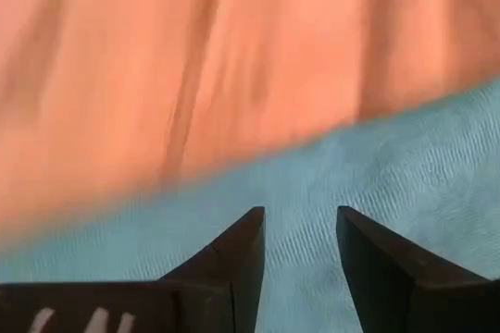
For the TCP to aim directly at the teal cloth seen at (x=450, y=169), the required in-plane correction is 7.7 centimetres to the right and 0.4 centimetres up.
Ignoring sideways offset, the teal cloth seen at (x=450, y=169) is ahead of the fingertips along the approach axis by 4.0 centimetres.
